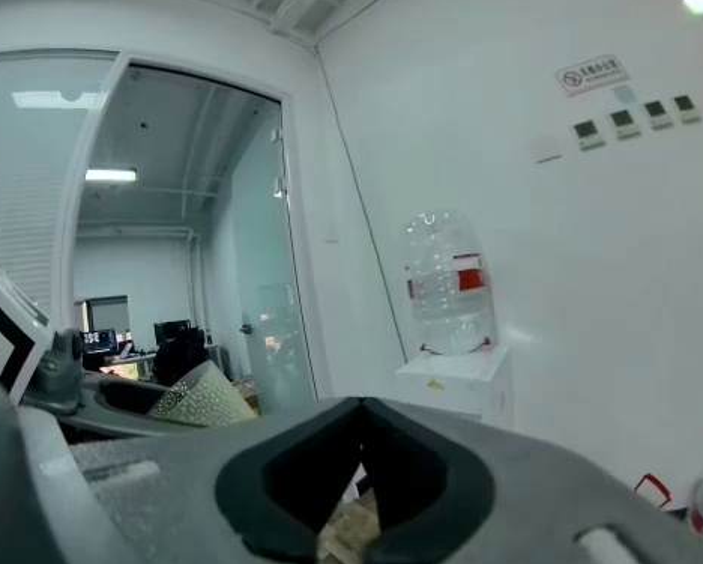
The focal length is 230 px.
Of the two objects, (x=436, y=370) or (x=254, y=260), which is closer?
(x=436, y=370)

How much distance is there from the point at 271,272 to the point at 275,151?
0.740 metres

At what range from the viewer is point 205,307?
3.813 metres

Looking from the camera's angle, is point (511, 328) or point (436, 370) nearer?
point (436, 370)

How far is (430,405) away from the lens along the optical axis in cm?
61.7

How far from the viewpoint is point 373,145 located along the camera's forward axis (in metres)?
1.079

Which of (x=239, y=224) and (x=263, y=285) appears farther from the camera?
(x=239, y=224)

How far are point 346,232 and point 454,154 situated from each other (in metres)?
0.677

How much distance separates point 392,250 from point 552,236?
64.5 cm

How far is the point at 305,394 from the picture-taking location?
1.106 meters

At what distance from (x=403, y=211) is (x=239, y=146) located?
2751 mm

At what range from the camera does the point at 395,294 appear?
103.2cm

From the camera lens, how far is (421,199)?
91.7cm

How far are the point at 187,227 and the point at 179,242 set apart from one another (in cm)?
31.7

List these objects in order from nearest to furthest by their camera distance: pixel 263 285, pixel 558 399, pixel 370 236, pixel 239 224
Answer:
1. pixel 558 399
2. pixel 370 236
3. pixel 263 285
4. pixel 239 224

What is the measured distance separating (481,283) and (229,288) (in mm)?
3184

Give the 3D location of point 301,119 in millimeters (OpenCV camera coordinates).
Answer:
(-328, -1033, 1256)

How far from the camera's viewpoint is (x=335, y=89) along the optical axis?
50.61 inches

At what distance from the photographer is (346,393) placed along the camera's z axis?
3.685 ft

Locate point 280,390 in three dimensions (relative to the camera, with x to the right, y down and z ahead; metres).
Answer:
(-0.457, 0.686, 1.334)

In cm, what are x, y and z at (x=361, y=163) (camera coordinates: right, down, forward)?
(4.9, -64.4, 114.6)

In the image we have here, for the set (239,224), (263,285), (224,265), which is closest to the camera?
(263,285)

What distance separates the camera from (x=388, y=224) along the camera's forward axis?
3.421ft
